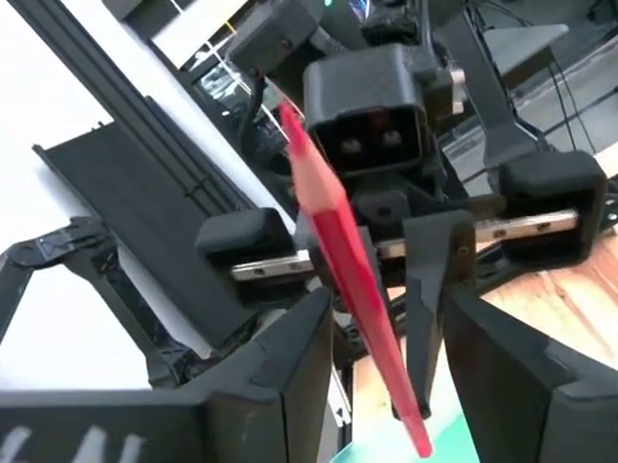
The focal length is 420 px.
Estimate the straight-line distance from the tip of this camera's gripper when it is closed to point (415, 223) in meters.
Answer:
0.062

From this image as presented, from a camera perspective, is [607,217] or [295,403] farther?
[607,217]

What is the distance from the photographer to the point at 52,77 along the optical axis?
3175 mm

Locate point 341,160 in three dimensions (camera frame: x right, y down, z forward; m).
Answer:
(0.015, -0.031, 0.182)

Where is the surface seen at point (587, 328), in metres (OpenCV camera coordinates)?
(0.303, 0.106, 0.421)

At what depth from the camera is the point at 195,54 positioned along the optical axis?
3.681 m

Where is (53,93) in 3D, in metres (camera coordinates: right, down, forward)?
(-1.825, -0.995, 3.180)

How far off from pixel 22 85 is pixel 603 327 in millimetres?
3671

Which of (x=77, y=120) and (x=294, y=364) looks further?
(x=77, y=120)

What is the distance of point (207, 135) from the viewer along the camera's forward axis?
3742 mm

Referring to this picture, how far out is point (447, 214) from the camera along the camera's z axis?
0.159 metres

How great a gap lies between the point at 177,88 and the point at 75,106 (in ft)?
2.621

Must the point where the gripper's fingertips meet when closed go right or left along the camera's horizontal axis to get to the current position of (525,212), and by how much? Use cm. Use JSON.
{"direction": "right", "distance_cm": 7.0}

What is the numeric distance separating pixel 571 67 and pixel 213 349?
12.059 ft

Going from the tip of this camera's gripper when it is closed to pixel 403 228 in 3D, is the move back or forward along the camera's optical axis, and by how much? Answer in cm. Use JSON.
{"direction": "forward", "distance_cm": 5.7}

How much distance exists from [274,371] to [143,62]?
4.059 meters

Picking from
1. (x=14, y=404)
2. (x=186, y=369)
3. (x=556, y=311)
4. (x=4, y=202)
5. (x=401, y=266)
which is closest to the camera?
(x=14, y=404)

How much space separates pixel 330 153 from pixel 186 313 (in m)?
3.277

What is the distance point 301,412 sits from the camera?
0.222ft

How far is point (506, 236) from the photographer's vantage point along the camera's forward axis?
170mm

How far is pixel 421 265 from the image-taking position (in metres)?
0.156

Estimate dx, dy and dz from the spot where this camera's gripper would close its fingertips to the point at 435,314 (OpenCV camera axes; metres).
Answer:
(0.025, 0.012, 0.042)

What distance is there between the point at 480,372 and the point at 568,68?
398.1 cm

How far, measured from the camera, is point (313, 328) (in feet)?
0.258

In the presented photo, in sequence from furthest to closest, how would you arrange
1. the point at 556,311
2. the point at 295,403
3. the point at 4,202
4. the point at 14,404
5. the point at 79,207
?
the point at 79,207 → the point at 4,202 → the point at 556,311 → the point at 295,403 → the point at 14,404

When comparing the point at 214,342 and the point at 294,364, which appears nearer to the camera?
the point at 294,364

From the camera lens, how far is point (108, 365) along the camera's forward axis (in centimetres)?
309.7
